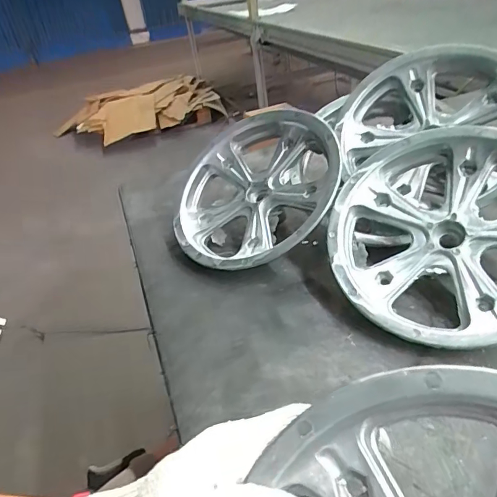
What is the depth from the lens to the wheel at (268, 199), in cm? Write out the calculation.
Opposite edges: (184, 188), (338, 187)
Physical size across the view: about 18.0 cm
Size in the image = sqrt((338 - 184)^2 + (188 - 187)^2) = 154 px
Focal length: about 440 px
Distance = focal length * physical size / size in the image = 440 * 18.0 / 154 = 51.4 cm
